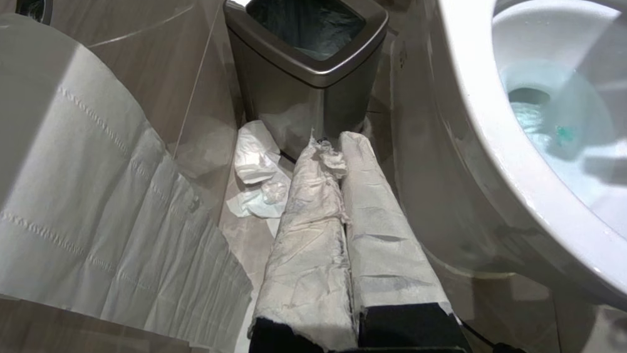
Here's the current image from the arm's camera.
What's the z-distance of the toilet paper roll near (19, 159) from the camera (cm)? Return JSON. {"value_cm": 13.3}
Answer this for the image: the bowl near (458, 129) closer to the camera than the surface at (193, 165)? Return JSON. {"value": true}
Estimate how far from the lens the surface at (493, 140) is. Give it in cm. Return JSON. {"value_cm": 35.4}
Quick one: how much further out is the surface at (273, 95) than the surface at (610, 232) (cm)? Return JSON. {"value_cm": 32.1}
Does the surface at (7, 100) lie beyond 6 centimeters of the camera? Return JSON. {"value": true}
